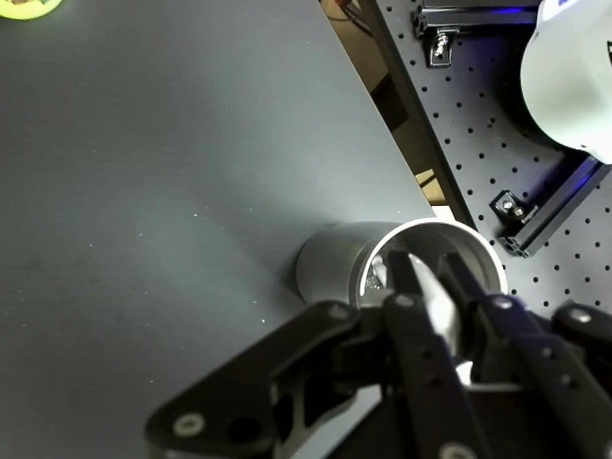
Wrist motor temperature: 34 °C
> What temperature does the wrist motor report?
34 °C
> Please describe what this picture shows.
A black robot gripper reaches toward a metal cup on a dark tabletop, with a black perforated board and a white object off to the side.
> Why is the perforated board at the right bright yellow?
It isn't yellow; it's black.
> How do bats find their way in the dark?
Many bats use echolocation, making sounds and listening for the echoes.
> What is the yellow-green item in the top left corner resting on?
It is resting on the dark tabletop.
> Need to know if point (610, 190) is further from the camera than point (138, 295).
yes
> Between point (248, 257) and the point located at (442, 312), which is further from where the shot was taken?
Point (248, 257) sits farther back.
